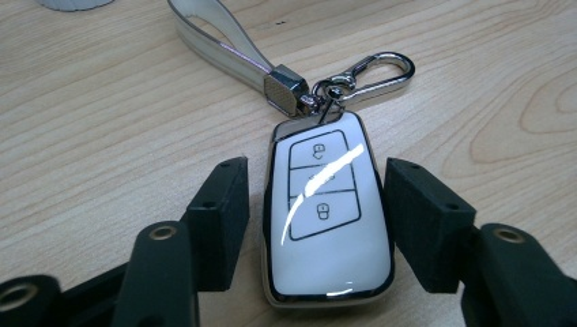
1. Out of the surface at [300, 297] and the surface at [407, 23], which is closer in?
The surface at [300, 297] is in front.
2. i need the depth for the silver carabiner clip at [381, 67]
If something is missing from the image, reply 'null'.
14.7 cm, roughly.
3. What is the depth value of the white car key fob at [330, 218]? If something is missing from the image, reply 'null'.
Its depth is about 9.4 cm.
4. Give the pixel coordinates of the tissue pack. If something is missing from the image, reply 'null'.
null
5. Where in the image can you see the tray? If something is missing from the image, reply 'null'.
null
